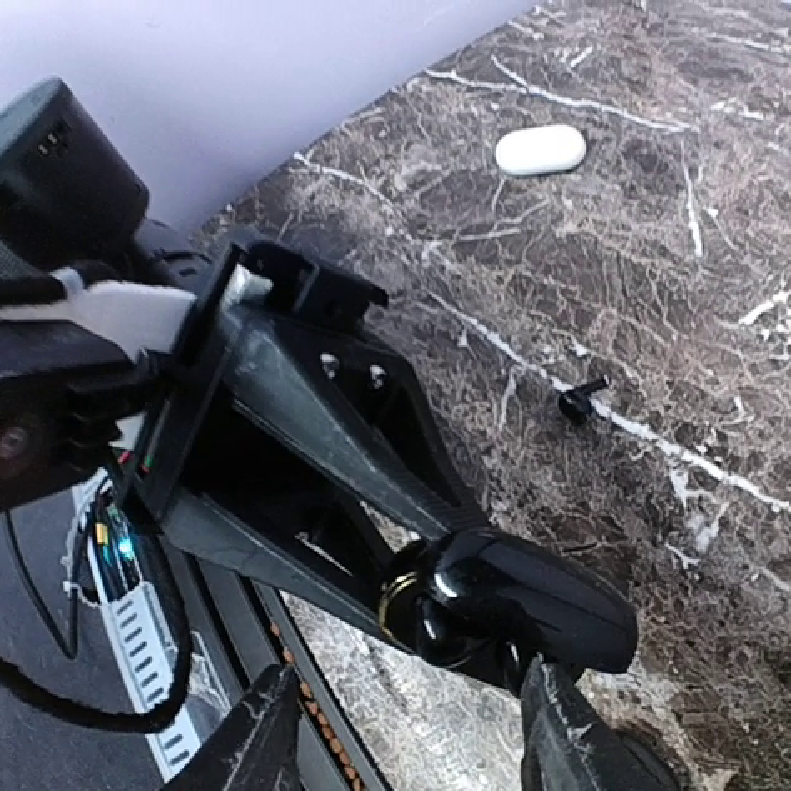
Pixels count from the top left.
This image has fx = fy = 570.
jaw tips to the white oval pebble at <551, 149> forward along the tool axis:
35.3 centimetres.
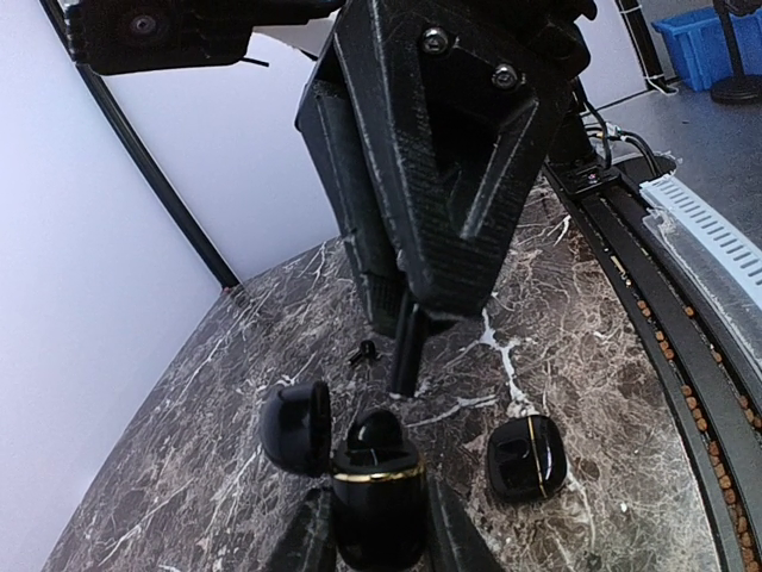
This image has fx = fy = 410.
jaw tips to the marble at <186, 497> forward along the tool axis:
16.7 centimetres.
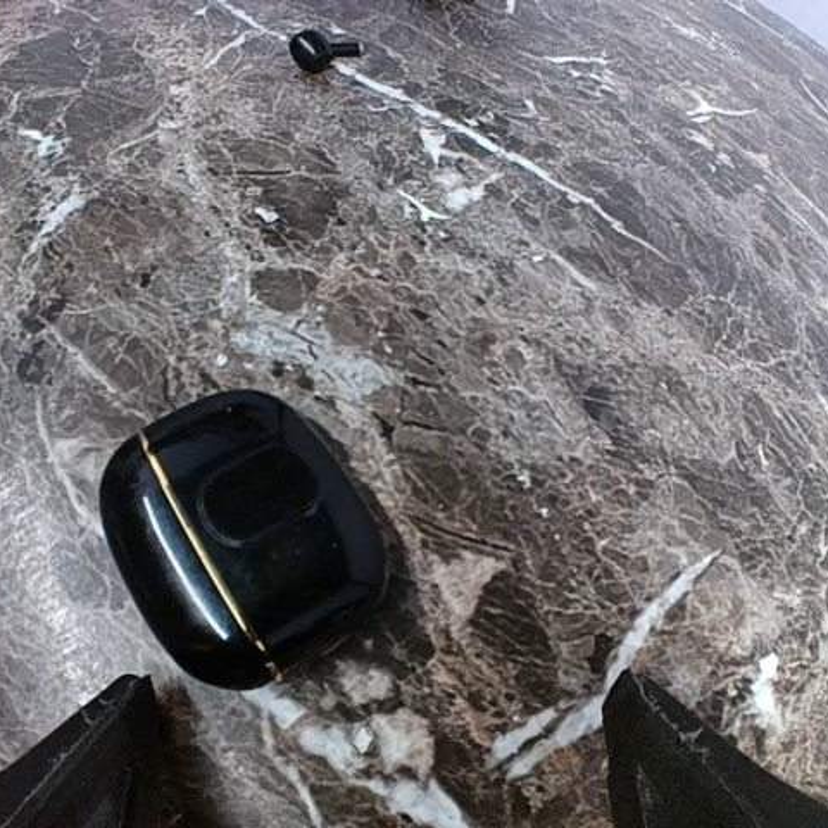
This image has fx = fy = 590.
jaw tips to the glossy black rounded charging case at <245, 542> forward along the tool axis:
1.2 centimetres.
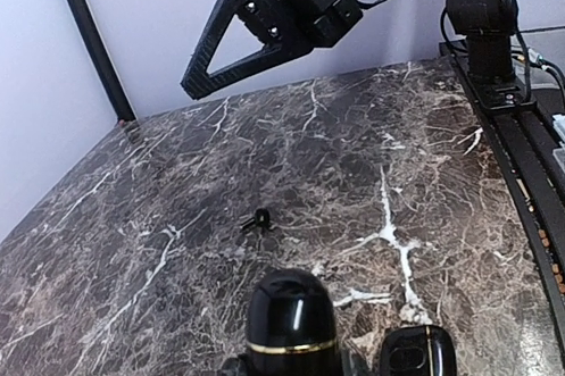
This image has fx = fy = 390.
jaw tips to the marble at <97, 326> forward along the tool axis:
15.9 centimetres.
